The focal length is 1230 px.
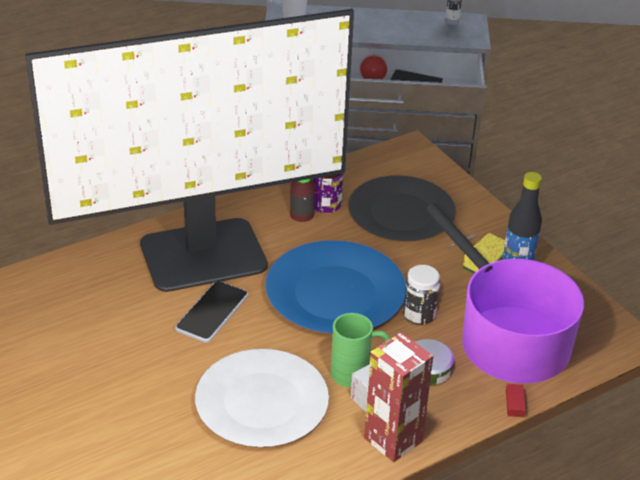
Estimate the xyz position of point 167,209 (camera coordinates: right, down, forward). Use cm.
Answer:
(-47.3, -9.5, 380.6)

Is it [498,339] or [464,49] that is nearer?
[498,339]

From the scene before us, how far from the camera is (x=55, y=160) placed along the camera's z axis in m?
2.108

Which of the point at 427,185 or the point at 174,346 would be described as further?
the point at 427,185

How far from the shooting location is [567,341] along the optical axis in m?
2.090

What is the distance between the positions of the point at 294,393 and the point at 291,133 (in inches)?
18.97

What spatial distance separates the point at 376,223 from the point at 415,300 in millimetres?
298

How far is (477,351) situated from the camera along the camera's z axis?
2127mm

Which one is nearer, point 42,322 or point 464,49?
point 42,322

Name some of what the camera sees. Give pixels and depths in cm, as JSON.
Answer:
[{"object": "box", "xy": [397, 396], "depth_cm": 188.1}, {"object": "jar", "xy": [421, 295], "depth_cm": 217.3}]

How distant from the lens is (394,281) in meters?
2.291

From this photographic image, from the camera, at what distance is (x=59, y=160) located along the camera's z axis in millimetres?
2111

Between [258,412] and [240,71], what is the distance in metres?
0.584

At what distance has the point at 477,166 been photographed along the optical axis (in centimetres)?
403.7

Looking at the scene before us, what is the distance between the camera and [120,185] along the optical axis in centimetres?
218.5

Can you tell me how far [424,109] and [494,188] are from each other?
1.886ft

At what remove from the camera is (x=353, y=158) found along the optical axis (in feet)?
8.600

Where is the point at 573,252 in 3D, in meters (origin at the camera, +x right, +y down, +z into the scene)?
(0.765, 0.038, 3.708)
